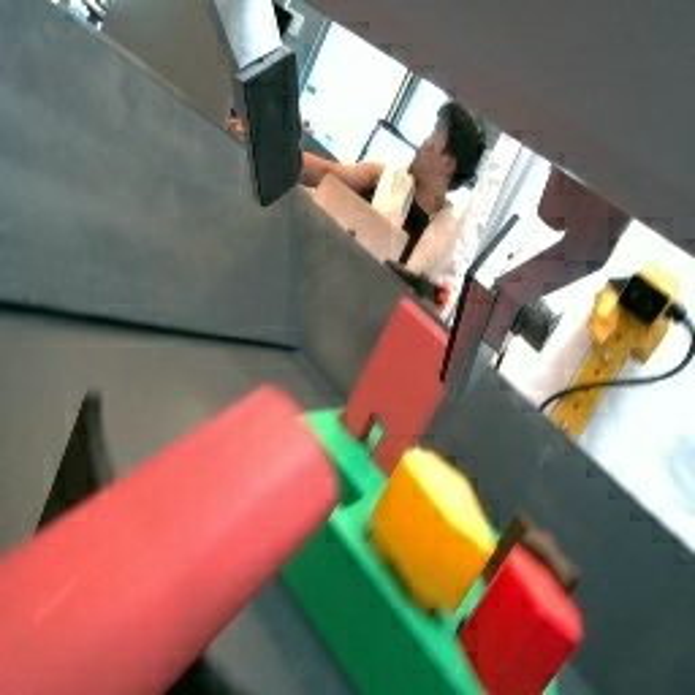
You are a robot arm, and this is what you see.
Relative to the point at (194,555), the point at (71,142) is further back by twenty-three centimetres.
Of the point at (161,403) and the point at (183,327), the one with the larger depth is the point at (183,327).
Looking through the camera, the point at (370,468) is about thirty-six centimetres away.
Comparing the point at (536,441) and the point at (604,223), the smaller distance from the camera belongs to the point at (604,223).
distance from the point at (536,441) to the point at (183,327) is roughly forty-one centimetres
